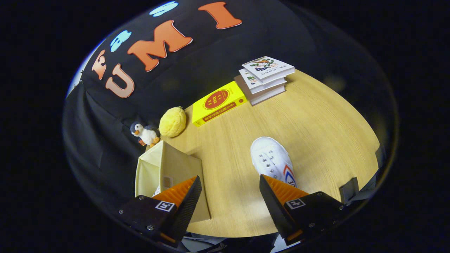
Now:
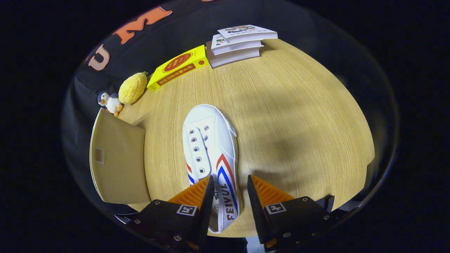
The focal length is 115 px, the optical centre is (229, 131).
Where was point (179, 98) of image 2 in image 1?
[231, 132]
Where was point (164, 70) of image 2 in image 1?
[206, 107]
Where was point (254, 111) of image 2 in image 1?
[295, 137]
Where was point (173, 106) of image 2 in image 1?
[228, 139]
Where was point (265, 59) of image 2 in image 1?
[290, 93]
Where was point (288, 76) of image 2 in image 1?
[309, 106]
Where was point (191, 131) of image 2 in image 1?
[260, 155]
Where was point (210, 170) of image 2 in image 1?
[280, 175]
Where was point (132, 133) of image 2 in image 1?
[192, 163]
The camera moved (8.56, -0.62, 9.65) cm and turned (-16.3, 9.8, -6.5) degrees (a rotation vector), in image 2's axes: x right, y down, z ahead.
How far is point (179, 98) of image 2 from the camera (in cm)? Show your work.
In image 1: (231, 132)
Lens distortion: too large to triangulate
Depth by eye: about 28.6 cm
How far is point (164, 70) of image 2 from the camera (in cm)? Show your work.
In image 1: (206, 107)
Lens distortion: too large to triangulate
Depth by eye: about 33.3 cm
